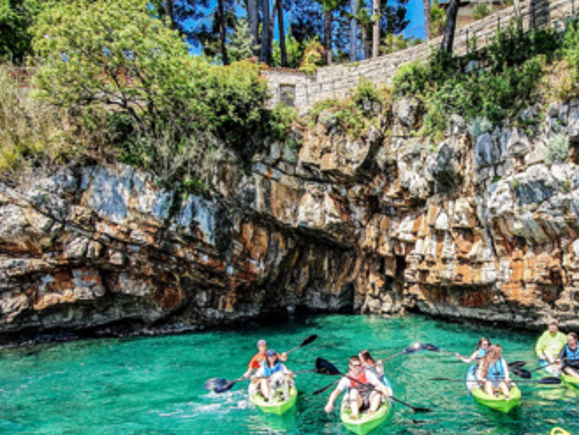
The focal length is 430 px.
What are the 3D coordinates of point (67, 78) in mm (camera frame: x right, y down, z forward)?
(-6659, -4123, 18282)

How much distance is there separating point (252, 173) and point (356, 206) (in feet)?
15.5

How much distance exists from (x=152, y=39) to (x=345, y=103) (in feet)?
23.5

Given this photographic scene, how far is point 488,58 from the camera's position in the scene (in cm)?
1693

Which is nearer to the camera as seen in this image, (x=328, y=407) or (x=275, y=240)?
(x=328, y=407)

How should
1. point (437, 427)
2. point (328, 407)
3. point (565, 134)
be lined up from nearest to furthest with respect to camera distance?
point (437, 427), point (328, 407), point (565, 134)

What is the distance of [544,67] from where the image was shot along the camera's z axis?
14.7 metres

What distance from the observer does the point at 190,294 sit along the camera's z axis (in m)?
20.3

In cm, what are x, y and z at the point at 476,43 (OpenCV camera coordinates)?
(788, -703, 1806)

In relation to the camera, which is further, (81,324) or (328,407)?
(81,324)

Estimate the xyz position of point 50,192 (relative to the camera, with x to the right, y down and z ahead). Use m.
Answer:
(-7.60, -0.39, 18.34)

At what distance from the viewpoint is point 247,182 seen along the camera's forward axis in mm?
19788

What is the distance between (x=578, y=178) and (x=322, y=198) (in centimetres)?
1095

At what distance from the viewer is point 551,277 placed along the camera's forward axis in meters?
13.3

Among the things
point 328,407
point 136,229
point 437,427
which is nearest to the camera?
point 437,427

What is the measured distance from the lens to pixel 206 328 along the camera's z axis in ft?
67.8

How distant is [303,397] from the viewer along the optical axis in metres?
10.1

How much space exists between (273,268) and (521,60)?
44.0ft

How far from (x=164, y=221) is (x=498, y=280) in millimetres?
12910

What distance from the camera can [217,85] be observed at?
64.1ft

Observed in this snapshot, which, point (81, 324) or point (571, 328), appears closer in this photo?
point (571, 328)

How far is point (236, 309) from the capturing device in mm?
20907

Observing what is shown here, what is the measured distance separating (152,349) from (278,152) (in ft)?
30.3
